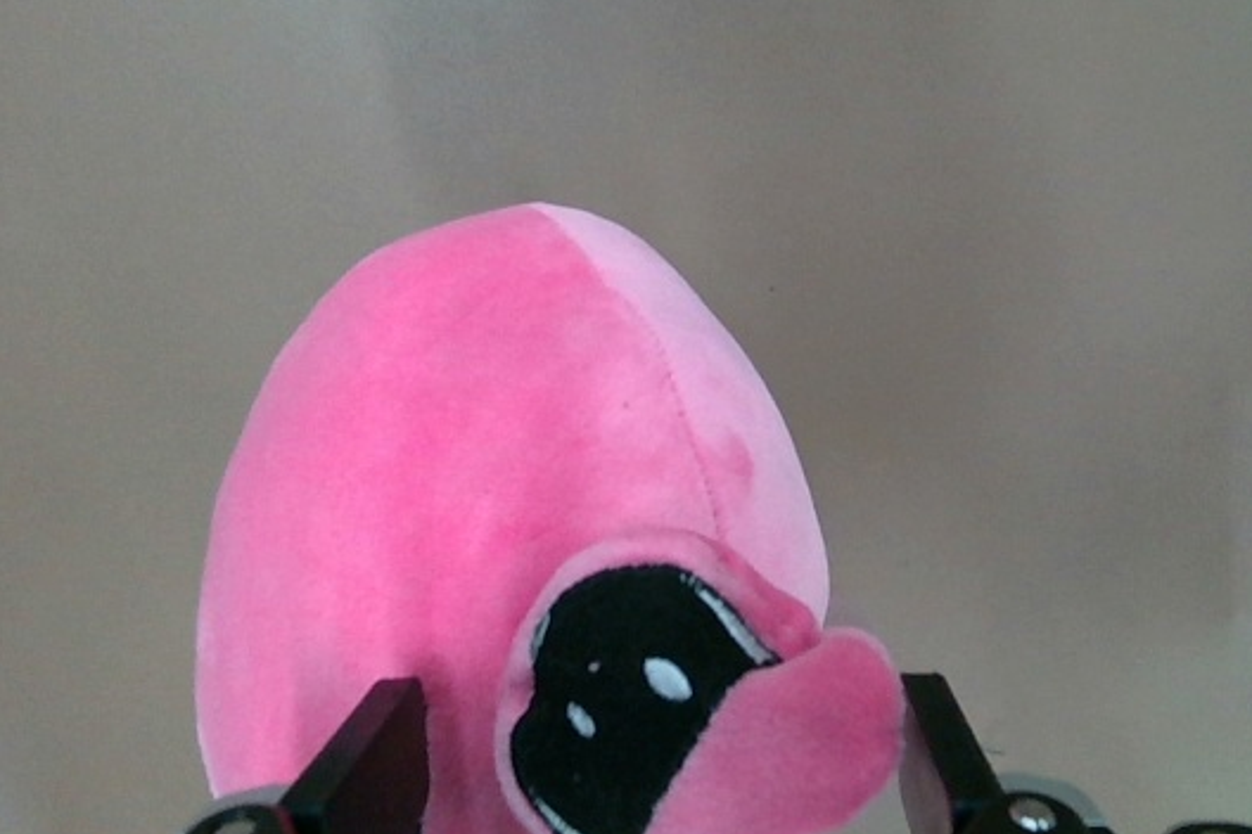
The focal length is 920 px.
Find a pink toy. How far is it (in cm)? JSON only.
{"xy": [513, 486], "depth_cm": 14.4}
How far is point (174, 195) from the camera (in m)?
0.454
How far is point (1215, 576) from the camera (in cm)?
60.7
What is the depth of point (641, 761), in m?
0.116
